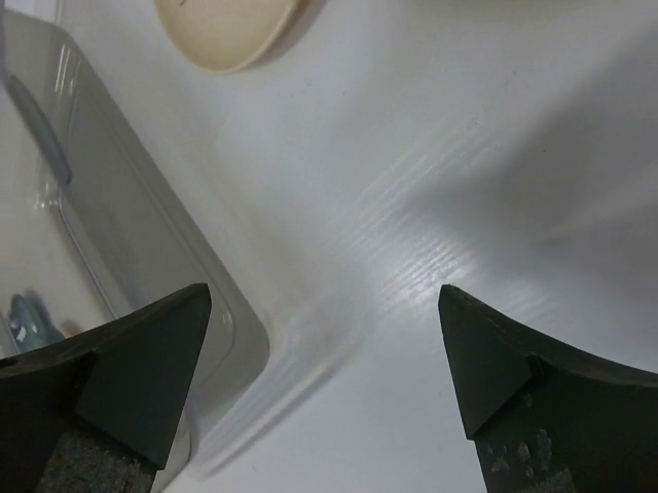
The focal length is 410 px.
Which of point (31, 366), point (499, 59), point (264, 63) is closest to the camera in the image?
point (31, 366)

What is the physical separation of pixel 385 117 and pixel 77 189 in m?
0.405

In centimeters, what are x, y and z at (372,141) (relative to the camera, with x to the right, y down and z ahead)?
(1.7, -5.2, 20.4)

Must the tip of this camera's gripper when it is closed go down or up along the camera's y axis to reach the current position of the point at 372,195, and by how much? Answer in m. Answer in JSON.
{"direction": "up", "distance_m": 0.044}

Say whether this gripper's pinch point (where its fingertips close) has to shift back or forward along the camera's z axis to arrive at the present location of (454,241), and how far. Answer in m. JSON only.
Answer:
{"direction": "forward", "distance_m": 0.039}

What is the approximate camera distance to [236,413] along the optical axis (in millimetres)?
334

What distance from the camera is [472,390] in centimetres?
11.3

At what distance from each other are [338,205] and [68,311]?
510 mm

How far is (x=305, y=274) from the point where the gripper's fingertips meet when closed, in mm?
104

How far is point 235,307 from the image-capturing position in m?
0.305

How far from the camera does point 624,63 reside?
5.40 inches

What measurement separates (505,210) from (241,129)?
0.571 feet

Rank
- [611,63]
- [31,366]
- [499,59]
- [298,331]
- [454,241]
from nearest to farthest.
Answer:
[31,366] → [611,63] → [499,59] → [454,241] → [298,331]

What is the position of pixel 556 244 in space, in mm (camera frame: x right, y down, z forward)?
(88, 1, 161)

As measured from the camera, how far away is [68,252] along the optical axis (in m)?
0.506

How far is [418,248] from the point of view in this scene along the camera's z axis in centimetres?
20.0

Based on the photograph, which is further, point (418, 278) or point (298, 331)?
point (298, 331)

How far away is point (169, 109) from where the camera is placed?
310 millimetres

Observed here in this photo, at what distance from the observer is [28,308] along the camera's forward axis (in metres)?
0.658

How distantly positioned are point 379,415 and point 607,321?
0.134 m

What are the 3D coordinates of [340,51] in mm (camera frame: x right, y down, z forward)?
(1, -98, 206)

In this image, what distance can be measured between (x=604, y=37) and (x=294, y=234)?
17.7cm

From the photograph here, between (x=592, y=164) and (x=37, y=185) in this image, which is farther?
(x=37, y=185)

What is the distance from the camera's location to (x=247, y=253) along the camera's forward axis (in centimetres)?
28.4

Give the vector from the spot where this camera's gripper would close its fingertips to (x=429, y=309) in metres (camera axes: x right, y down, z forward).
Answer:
(0.052, 0.014, 0.054)

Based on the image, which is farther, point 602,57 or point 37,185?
point 37,185

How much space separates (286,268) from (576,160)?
0.567 feet
